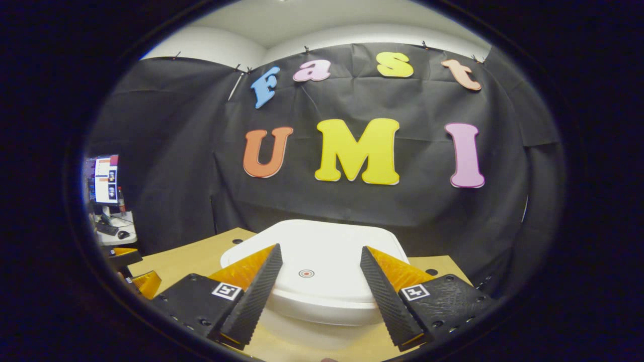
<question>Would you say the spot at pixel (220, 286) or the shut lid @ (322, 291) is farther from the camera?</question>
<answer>The shut lid @ (322, 291).</answer>
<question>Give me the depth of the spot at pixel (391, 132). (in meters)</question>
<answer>About 0.572 meters.</answer>
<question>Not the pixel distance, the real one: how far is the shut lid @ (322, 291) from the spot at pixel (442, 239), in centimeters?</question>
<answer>About 65.5 centimeters.</answer>
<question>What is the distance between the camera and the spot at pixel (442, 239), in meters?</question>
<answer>About 0.502 meters.</answer>
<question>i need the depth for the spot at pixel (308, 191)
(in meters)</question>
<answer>About 0.708 meters.</answer>
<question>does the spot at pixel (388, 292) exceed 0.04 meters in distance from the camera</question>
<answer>Yes.</answer>
